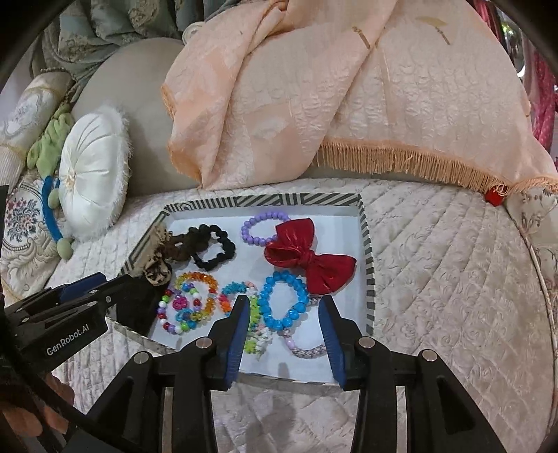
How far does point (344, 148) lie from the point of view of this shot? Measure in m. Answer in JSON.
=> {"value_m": 0.304}
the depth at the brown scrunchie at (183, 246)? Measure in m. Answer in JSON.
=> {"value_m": 0.283}
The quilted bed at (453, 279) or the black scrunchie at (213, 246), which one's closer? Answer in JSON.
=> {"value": "quilted bed"}
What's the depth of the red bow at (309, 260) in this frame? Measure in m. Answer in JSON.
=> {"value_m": 0.223}
